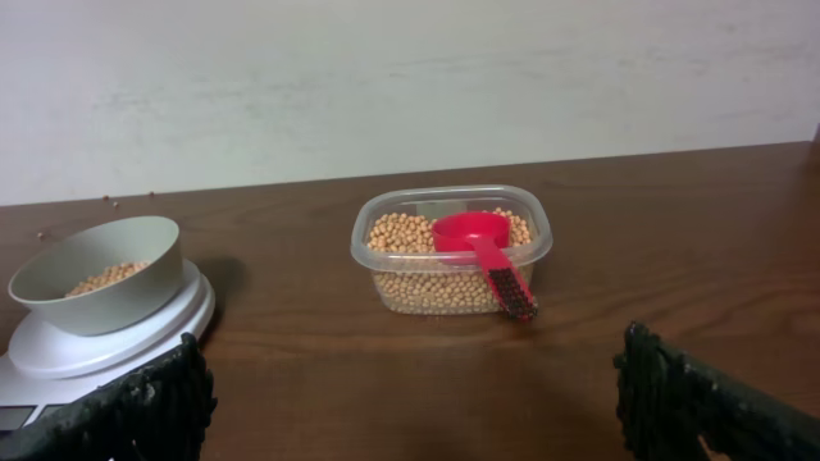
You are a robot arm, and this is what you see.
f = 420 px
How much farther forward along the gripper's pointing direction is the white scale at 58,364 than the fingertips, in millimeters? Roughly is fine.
157 millimeters
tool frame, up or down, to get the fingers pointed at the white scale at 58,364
Down
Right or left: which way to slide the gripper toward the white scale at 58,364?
Left
